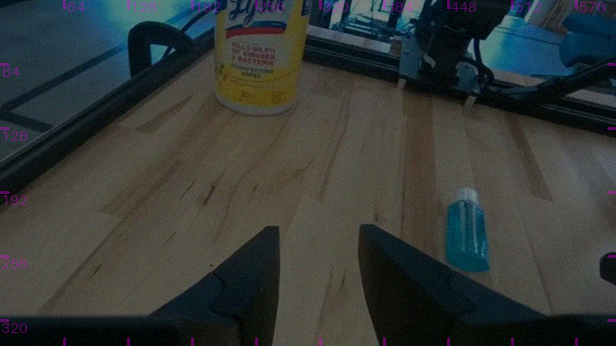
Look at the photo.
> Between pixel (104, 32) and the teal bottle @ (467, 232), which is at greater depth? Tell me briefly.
It's pixel (104, 32).
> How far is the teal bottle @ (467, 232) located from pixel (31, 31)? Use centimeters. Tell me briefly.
Close to 328 cm.
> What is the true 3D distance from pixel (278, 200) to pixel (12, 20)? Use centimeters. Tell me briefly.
Roughly 339 cm in a straight line.
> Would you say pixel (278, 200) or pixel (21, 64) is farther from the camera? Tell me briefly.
Pixel (21, 64) is the more distant one.
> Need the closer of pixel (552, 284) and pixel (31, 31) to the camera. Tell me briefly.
It looks like pixel (552, 284) is nearer.
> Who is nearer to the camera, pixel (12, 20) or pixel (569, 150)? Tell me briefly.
Should be pixel (569, 150).
